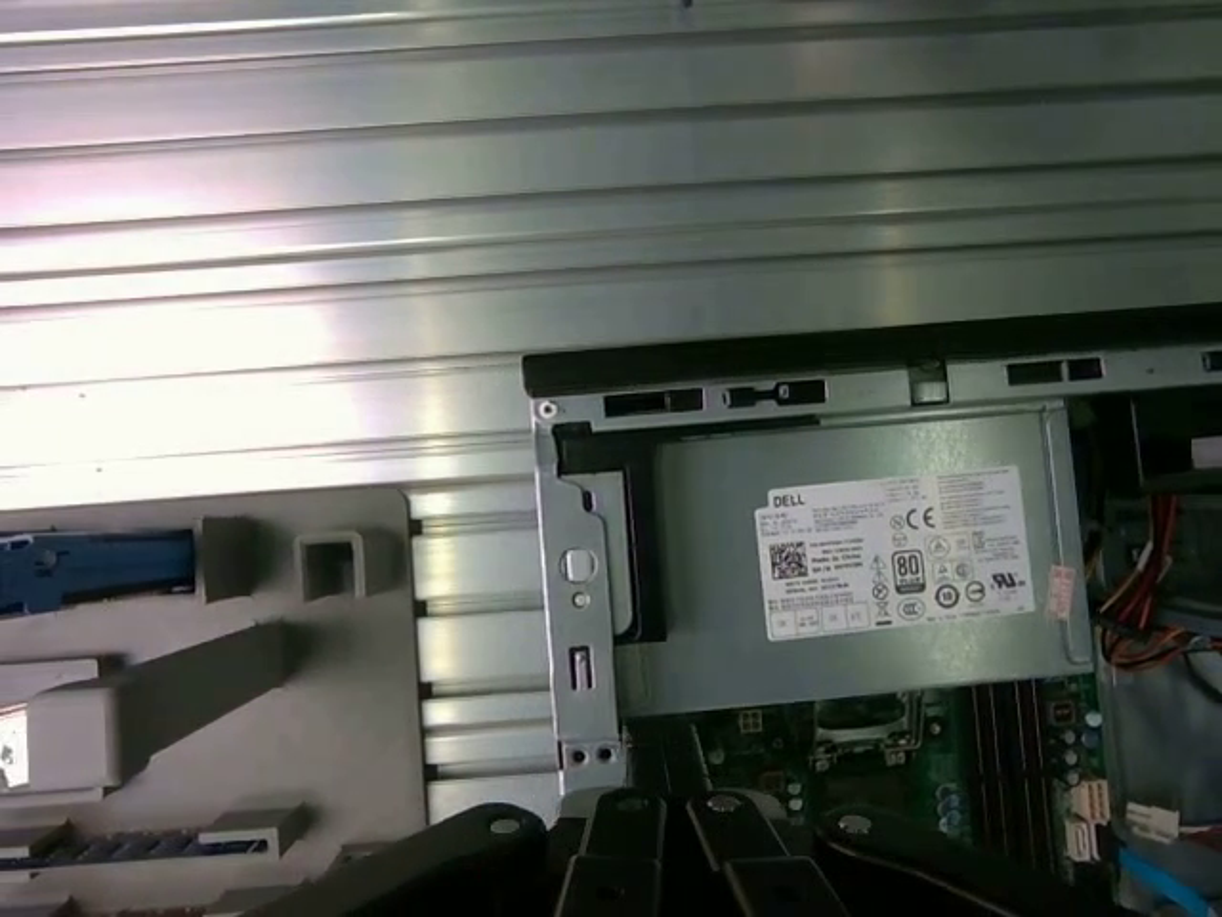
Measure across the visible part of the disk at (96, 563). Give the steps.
Actual size ≈ 2.4 cm
Endpoints: (95, 533), (99, 600)
Size in pixels = √((99 − 95)² + (600 − 533)²) = 67 px
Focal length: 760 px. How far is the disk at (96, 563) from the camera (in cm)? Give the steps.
Distance from the camera = focal length × actual size ÷ size in pixels = 760 × 2.4 ÷ 67 = 27.2 cm
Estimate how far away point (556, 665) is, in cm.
19.7
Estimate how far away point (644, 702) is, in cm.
21.1
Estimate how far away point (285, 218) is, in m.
0.376
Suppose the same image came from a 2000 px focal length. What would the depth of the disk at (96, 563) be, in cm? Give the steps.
Distance from the camera = focal length × actual size ÷ size in pixels = 2000 × 2.4 ÷ 67 = 71.6 cm
